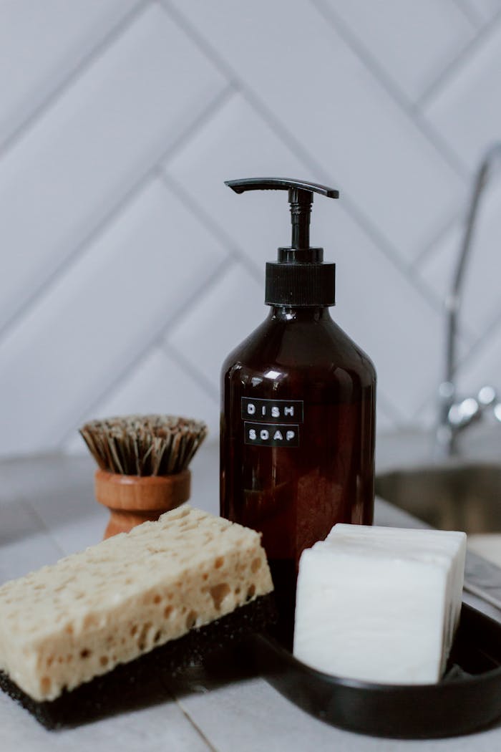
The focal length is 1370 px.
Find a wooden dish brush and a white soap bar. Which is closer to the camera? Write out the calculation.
Wooden dish brush: pixel (141, 465), depth ≈ 67.1 cm
White soap bar: pixel (379, 603), depth ≈ 53.3 cm
Depths: 53.3 < 67.1
Closer to the camera: white soap bar
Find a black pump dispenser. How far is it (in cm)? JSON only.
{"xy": [300, 257], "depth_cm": 62.2}
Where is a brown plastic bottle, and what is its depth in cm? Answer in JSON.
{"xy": [296, 411], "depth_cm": 60.8}
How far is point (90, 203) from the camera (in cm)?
88.2
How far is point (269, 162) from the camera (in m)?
0.92
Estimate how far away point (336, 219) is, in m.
0.94
